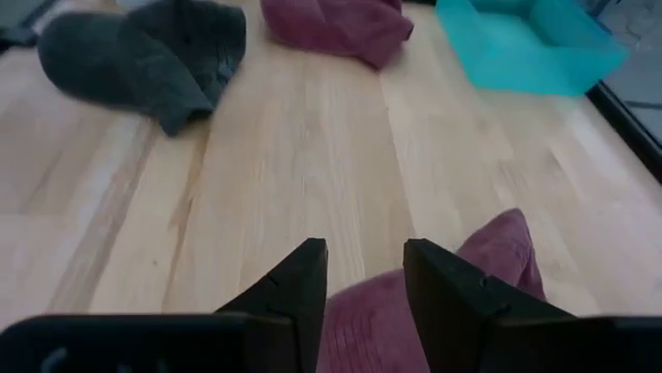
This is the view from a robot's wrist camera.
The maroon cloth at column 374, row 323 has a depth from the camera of 0.199 m.
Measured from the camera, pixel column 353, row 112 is 0.377 m away.
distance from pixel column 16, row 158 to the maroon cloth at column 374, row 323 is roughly 0.322 m
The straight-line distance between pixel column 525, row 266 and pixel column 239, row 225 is 0.219 m.
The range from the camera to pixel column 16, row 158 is 0.282 m.
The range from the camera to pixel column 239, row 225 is 0.271 m.
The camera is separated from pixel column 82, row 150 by 0.295 m.
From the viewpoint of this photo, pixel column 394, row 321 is 0.199 m away.
